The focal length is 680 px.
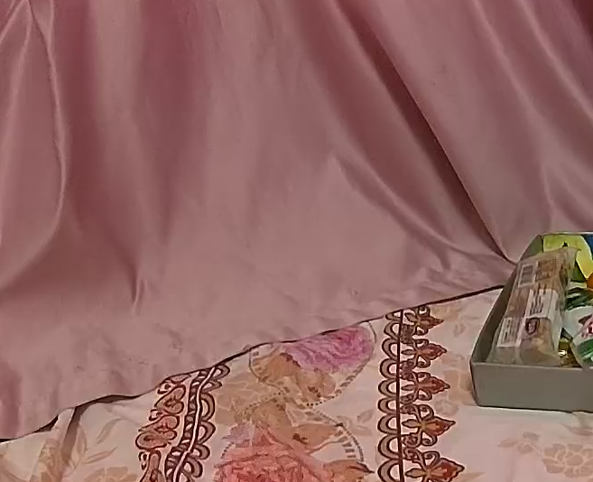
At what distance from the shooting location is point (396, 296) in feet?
2.00

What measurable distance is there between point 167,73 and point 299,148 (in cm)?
16.2

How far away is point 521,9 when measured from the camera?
0.62 meters

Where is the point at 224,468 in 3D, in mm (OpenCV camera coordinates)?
(-51, 144, 418)

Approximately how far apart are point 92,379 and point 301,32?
0.39 m

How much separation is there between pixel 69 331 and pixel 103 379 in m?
0.09

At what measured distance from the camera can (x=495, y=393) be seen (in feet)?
1.40

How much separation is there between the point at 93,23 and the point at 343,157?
0.30 metres

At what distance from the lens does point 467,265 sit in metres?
0.66

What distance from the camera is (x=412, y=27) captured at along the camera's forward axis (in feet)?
2.01

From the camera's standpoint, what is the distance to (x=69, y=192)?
1.932 feet

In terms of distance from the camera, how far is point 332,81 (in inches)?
27.01

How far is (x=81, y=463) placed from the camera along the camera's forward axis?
1.500ft

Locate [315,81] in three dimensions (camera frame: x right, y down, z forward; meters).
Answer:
(0.014, -0.169, 0.697)

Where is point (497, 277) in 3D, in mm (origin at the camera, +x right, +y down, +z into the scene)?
(193, 33, 626)

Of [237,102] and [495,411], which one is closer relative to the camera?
[495,411]

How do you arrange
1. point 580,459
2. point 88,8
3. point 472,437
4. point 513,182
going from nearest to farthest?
point 580,459, point 472,437, point 88,8, point 513,182

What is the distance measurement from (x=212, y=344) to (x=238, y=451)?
151mm

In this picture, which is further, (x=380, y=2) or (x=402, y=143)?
(x=402, y=143)

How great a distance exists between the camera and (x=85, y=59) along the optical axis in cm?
60.1

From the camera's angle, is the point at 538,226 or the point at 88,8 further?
the point at 538,226

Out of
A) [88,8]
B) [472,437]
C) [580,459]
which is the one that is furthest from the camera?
[88,8]

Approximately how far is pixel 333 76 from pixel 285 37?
0.225 feet
